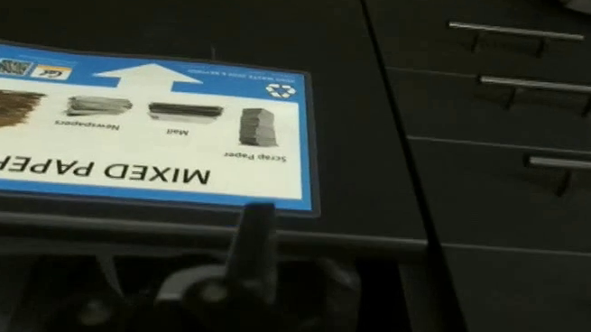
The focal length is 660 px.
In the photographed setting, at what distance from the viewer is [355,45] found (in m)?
0.711

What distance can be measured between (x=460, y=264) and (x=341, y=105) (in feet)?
0.701

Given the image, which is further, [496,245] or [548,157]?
[548,157]

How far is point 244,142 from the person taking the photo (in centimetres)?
51.6

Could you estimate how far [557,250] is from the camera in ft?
1.446

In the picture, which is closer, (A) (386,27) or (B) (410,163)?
(B) (410,163)

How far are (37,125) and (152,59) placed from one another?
0.151 m

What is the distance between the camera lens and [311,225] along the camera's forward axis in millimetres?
441

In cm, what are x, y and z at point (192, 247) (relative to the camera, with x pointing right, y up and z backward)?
(-6.7, -5.3, -44.1)

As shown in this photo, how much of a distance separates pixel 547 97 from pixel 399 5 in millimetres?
265

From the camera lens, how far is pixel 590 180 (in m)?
0.517

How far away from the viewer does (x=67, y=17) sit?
2.260 feet

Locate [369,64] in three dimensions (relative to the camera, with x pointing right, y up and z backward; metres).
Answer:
(0.076, 0.104, -0.672)

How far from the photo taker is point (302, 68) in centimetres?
64.6

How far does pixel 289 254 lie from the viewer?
17.34 inches

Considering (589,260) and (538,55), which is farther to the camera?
(538,55)

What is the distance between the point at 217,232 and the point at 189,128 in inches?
4.90

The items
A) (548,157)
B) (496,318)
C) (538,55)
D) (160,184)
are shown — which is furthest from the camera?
(538,55)

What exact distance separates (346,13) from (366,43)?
0.296 feet

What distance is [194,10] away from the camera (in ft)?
2.460

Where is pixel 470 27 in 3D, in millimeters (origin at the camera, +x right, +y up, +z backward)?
(210, 166, -776)

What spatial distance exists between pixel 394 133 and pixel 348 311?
15.7 cm

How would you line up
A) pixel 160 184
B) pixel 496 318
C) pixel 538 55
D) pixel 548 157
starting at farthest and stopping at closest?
pixel 538 55 → pixel 548 157 → pixel 160 184 → pixel 496 318
